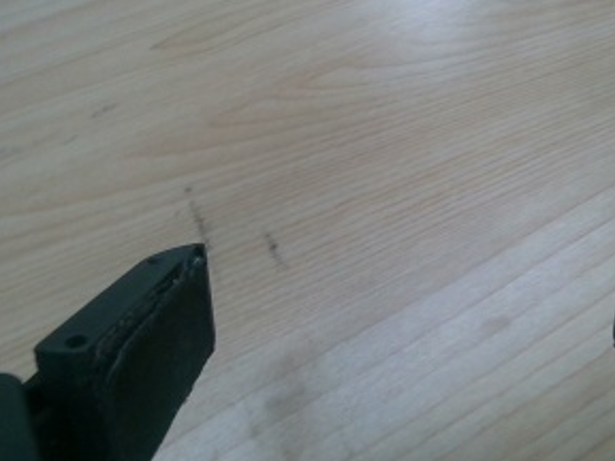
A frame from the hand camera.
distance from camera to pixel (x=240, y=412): 14.3 cm.
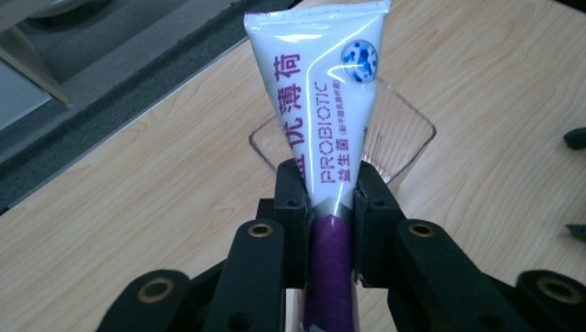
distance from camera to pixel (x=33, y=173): 110.1 cm.
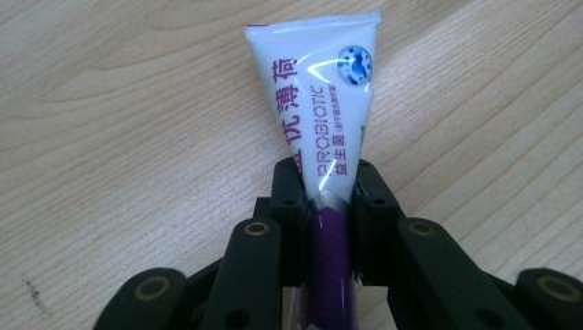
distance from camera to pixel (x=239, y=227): 7.3 cm.
